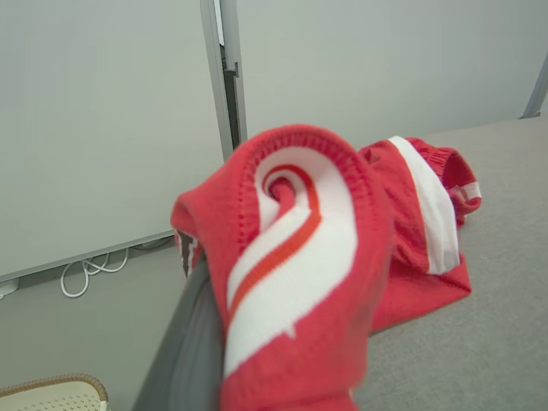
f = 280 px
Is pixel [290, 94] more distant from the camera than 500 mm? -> Yes
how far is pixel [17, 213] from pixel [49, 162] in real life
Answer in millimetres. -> 163 mm
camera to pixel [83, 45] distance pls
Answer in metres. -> 0.494 m
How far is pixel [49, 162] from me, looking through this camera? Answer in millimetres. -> 571 mm
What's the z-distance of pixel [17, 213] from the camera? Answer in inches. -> 23.5 in
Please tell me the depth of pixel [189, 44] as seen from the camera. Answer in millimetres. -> 570 mm
